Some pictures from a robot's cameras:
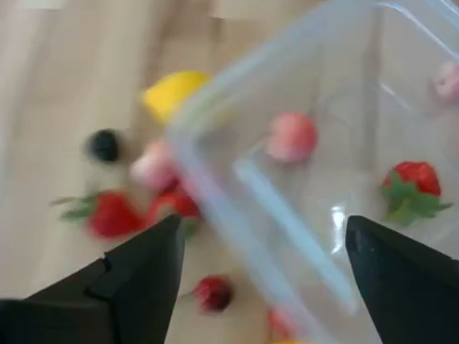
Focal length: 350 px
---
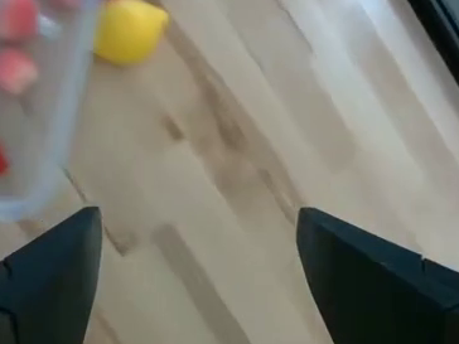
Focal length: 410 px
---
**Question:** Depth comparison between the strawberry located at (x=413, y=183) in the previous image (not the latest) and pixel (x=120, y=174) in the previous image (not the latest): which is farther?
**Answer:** Pixel (x=120, y=174) in the previous image (not the latest)

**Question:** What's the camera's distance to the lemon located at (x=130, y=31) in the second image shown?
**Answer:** 265 millimetres

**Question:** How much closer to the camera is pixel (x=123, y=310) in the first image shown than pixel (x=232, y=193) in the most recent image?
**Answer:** 257 millimetres

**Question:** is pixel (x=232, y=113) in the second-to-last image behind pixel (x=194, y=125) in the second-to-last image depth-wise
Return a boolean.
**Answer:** True

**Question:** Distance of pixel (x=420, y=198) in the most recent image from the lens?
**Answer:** 398 millimetres

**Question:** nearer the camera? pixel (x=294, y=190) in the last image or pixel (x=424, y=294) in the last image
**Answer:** Pixel (x=424, y=294) in the last image

